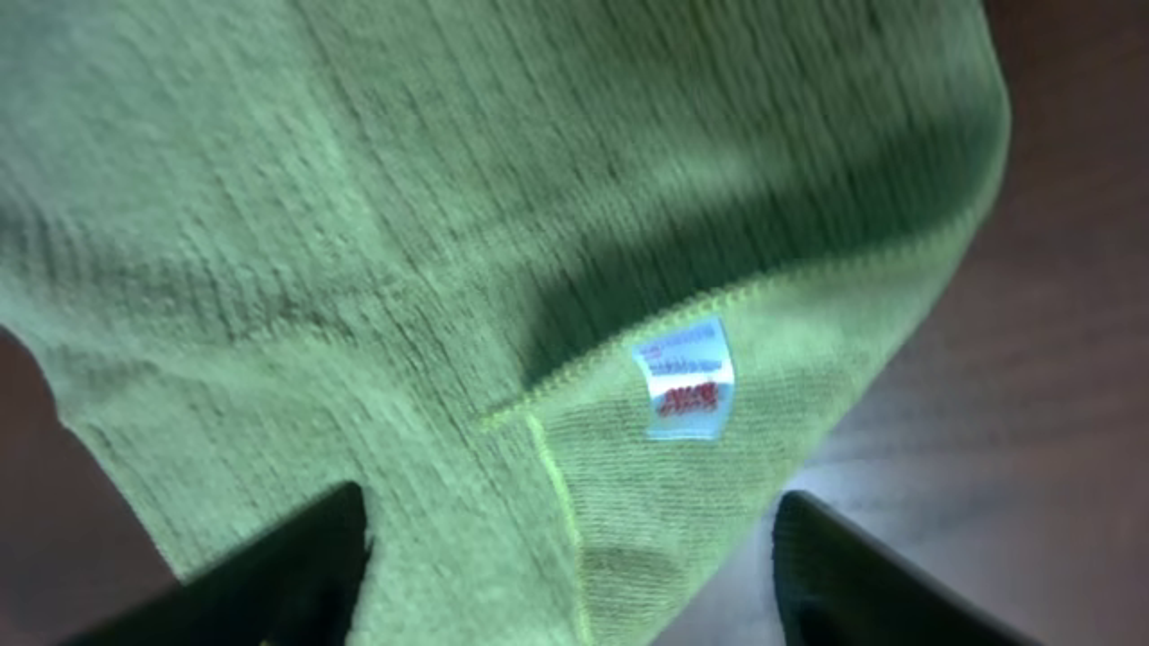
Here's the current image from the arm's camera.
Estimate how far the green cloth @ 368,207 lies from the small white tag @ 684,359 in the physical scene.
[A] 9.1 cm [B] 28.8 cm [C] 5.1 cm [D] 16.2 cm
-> A
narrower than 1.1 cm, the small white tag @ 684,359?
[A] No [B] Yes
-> A
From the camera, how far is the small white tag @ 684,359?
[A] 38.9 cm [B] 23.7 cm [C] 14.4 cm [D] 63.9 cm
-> C
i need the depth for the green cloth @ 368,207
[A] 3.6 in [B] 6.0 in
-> B
